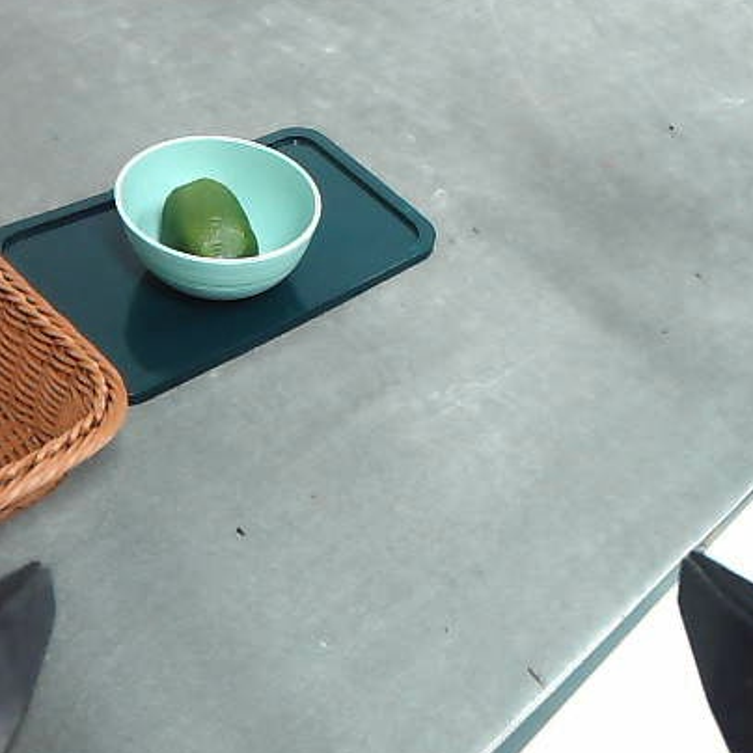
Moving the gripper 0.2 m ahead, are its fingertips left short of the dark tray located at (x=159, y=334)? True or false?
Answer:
true
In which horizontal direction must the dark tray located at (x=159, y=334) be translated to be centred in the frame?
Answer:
right
